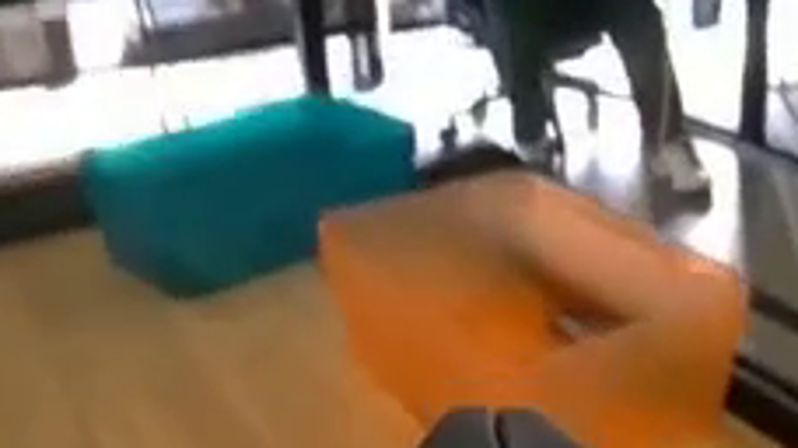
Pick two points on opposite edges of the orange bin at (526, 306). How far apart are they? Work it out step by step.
Real size ~ 19.5 cm
Opposite edges: (324, 266), (732, 350)
Size in the image = sqrt((732 - 324)**2 + (350 - 266)**2) = 417 px
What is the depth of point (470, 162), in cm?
75.1
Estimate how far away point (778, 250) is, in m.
2.788
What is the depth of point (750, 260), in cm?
273.4
